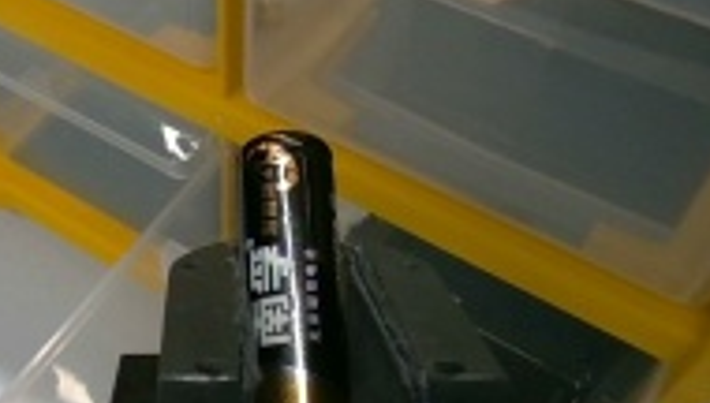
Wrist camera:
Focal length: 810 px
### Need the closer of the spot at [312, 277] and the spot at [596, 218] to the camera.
It looks like the spot at [312, 277] is nearer.

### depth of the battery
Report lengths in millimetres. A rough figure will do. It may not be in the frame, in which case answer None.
Close to 109 millimetres.

